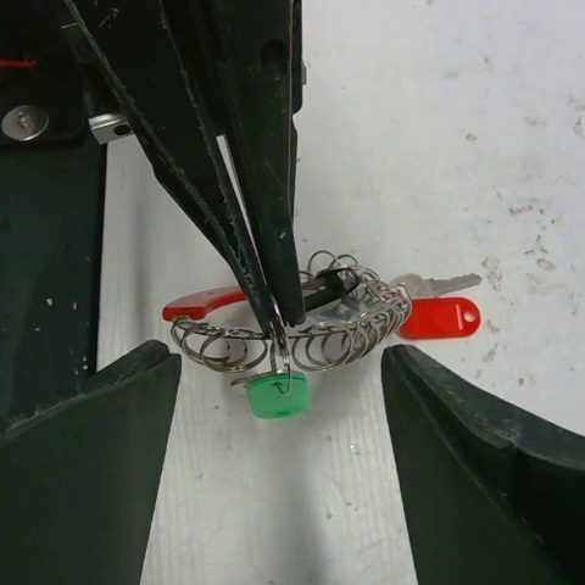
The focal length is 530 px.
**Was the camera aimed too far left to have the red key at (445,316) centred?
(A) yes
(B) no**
A

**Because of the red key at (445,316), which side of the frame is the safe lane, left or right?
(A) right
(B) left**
B

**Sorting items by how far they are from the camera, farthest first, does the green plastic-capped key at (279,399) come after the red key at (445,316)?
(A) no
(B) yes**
B

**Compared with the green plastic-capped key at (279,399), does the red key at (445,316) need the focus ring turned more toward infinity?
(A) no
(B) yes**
B

